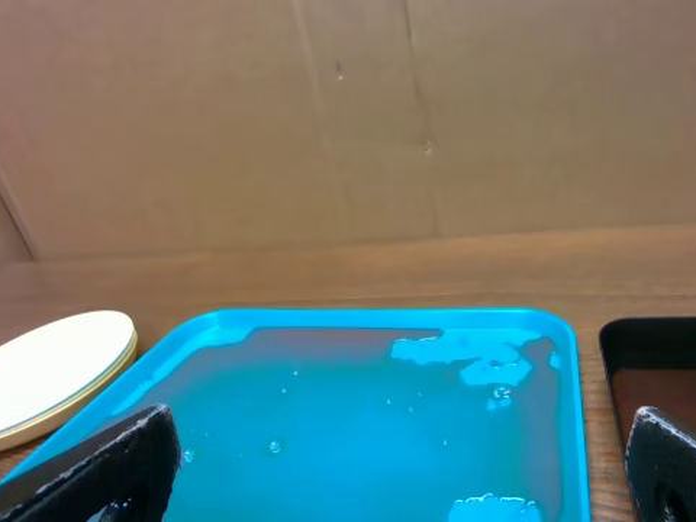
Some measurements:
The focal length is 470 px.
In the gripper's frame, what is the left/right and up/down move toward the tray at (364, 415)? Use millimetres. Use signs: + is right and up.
(-29, -188)

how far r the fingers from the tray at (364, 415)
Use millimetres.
280

